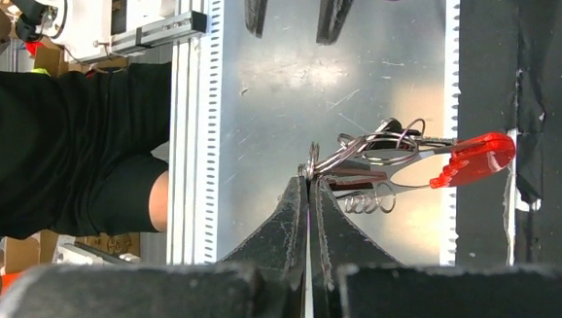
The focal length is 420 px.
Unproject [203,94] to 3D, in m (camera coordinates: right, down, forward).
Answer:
(-0.117, -0.100, 0.653)

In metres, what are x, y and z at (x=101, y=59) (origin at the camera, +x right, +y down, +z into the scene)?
(-0.340, -0.190, 0.816)

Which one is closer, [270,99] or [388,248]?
[388,248]

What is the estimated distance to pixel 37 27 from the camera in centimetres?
77.5

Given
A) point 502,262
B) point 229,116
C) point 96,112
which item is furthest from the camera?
point 96,112

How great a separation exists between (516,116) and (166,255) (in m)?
0.587

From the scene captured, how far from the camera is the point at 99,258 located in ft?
2.731

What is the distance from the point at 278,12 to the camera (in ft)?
1.803

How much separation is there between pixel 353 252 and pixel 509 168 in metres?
0.336

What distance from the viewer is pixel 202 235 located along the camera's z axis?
0.658m

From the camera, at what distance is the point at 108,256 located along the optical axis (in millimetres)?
836

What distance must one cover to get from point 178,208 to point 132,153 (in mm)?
379

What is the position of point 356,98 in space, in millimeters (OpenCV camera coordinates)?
(87, -69, 471)

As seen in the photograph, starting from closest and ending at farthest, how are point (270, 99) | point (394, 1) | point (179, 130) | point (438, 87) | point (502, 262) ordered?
1. point (502, 262)
2. point (438, 87)
3. point (394, 1)
4. point (270, 99)
5. point (179, 130)

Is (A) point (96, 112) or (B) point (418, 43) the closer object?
(B) point (418, 43)

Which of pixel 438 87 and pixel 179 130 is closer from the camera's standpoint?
pixel 438 87

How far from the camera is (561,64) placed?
0.334 m

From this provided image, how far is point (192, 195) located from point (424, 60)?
416mm

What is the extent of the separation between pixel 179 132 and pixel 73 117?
392 mm

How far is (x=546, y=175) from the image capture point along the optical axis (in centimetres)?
34.5

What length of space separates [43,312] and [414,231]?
0.430 meters

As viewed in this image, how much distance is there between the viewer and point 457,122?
1.290ft

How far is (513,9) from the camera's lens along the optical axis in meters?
0.356
